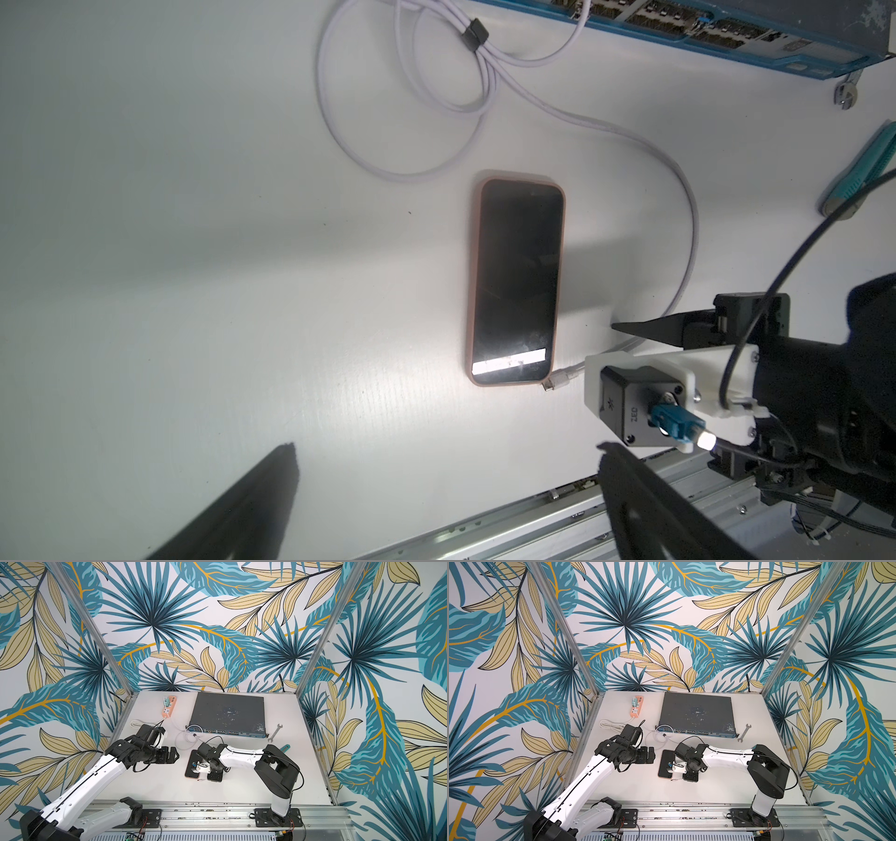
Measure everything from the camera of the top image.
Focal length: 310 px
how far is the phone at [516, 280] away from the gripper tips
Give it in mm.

Looks like 164 mm.

